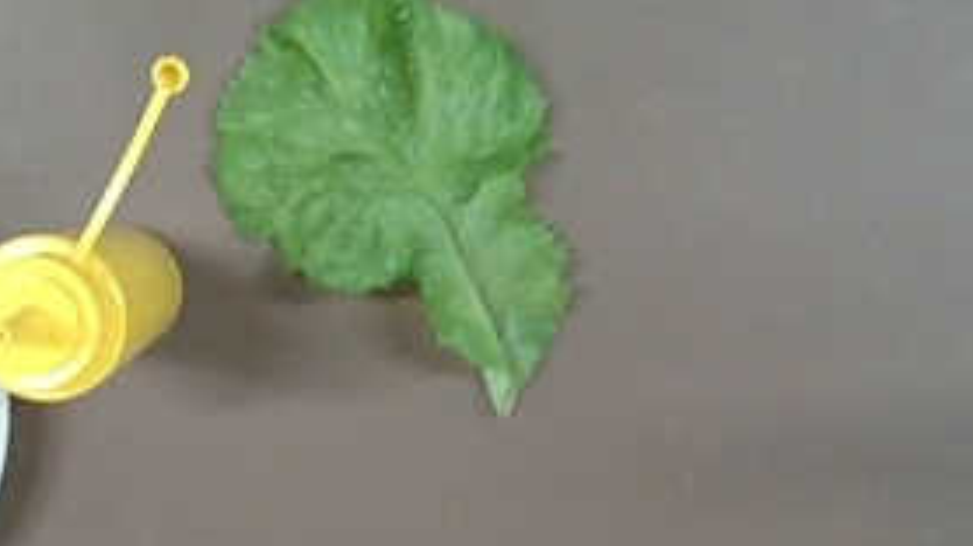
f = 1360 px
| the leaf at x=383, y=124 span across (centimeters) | 14 |
